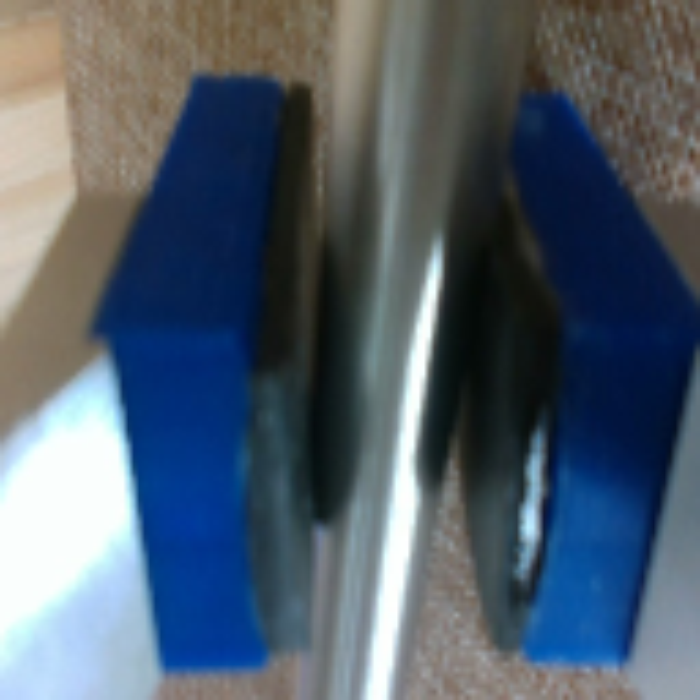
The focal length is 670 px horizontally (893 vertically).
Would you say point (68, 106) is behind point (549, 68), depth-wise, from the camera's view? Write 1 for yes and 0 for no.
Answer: 1
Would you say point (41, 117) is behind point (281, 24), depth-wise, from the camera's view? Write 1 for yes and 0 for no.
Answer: 1
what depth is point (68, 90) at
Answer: 415 millimetres
